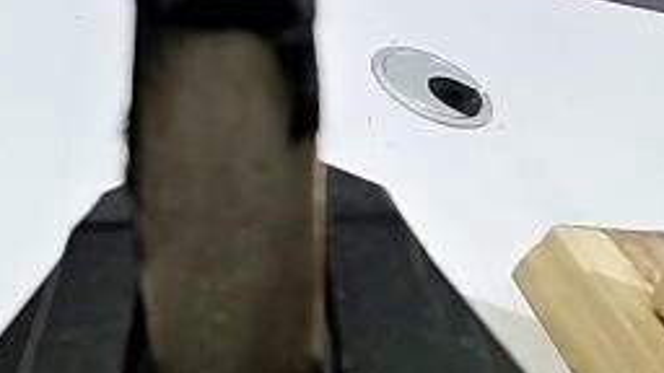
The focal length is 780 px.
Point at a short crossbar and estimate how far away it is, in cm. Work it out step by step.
Location: (229, 296)
Edge pixels: (143, 306), (322, 306)
Span in the image = 322 − 143 = 179 px
Real span ≈ 1.4 cm
Distance from the camera = focal length × real span ÷ span in the image = 780 × 1.4 ÷ 179 = 6.1 cm
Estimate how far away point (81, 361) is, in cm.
6.3
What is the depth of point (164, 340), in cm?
6.1
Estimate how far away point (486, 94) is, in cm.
37.8
